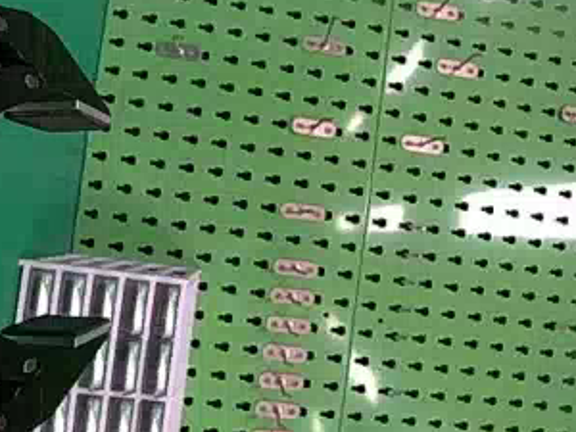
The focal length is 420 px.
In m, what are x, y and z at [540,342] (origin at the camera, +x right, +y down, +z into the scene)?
(0.467, 0.234, 0.760)

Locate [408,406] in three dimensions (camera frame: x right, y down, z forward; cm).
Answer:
(21.5, 34.1, 73.5)

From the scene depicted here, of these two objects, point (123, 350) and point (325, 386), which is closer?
point (123, 350)

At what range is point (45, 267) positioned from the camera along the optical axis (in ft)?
1.78

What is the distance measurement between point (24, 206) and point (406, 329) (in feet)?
2.07

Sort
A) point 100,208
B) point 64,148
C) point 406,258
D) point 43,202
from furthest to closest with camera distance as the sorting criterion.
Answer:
point 406,258
point 100,208
point 64,148
point 43,202

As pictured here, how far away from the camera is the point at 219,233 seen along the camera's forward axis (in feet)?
2.34

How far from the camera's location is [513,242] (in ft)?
2.57

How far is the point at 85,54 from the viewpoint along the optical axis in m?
0.66

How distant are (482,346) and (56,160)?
30.73 inches

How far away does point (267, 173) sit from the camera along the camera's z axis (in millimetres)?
723

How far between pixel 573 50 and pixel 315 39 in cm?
49.1

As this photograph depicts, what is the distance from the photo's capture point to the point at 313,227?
2.389 feet

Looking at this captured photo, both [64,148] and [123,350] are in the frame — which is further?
[64,148]

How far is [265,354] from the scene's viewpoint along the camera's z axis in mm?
715

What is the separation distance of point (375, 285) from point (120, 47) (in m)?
0.62

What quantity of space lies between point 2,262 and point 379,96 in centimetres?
63.1

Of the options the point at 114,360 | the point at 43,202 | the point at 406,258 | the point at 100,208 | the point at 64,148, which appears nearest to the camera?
the point at 114,360

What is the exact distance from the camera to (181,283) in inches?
22.03

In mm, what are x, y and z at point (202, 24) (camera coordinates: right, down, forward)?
(-149, -335, 723)

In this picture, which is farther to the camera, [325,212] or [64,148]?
[325,212]

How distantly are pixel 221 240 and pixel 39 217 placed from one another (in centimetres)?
27.5

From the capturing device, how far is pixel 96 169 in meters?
0.70
